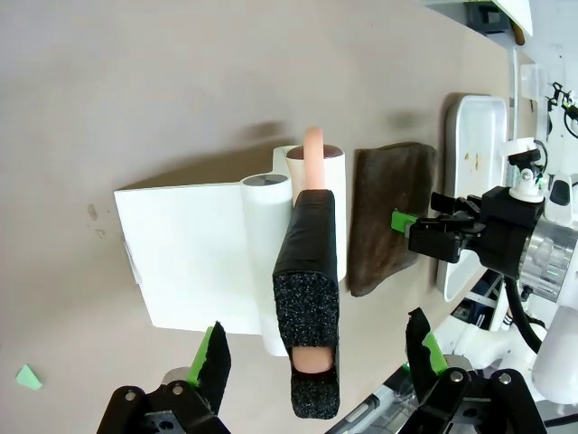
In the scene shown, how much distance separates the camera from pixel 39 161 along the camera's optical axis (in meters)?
0.148

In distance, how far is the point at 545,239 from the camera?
0.248 metres

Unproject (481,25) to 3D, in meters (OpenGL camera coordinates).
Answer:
(1.860, 1.889, -2.367)

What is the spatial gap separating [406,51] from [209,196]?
1.014 feet

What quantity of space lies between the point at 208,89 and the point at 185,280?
127 mm

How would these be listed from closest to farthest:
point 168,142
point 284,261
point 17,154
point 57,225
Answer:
point 284,261
point 17,154
point 57,225
point 168,142

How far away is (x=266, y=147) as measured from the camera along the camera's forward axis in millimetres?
248

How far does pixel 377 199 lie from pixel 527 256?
172 mm

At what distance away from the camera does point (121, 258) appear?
0.195m

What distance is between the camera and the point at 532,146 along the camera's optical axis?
26.2cm

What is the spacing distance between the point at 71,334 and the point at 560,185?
452 millimetres

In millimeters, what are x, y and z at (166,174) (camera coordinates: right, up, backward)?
(-80, 31, -203)

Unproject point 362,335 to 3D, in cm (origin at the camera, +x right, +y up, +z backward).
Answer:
(9.9, -15.3, -41.6)

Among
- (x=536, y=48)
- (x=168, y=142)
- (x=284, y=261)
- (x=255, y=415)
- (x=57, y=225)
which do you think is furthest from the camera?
(x=536, y=48)

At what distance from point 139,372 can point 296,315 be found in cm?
18.6

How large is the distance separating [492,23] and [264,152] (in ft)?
11.021

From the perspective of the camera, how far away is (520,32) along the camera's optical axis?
2.157 meters

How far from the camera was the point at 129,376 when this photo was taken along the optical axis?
215mm

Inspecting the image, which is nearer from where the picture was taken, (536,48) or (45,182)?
(45,182)

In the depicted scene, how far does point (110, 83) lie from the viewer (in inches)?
6.46

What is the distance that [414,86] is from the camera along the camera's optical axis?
0.362 meters

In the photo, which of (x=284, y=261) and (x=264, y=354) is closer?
(x=284, y=261)

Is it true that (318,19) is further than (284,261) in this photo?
Yes
